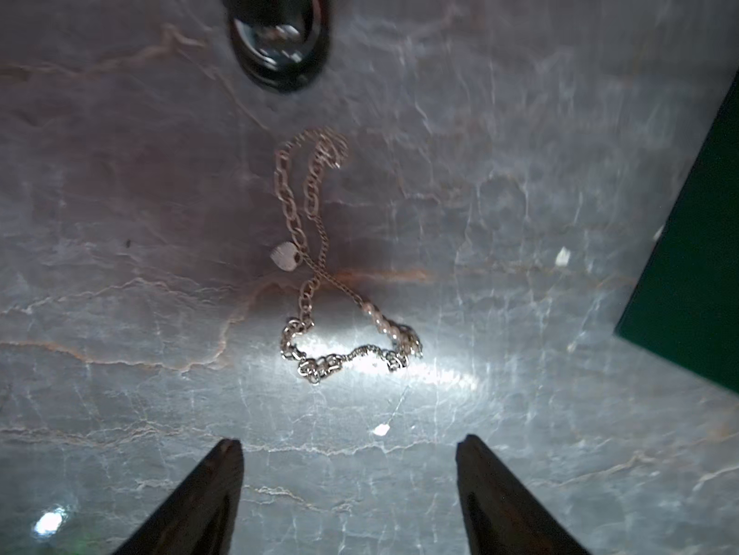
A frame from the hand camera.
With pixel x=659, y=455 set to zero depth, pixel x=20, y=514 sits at -3.9 cm.
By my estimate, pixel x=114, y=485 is 14.7 cm from the camera.
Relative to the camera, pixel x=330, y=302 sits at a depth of 14.0 cm.
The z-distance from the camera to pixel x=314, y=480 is 16.0 cm.
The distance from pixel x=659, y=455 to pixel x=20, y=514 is 33.7 cm.
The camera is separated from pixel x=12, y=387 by 13.0 cm.
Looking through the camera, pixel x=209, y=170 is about 12.1 cm away.
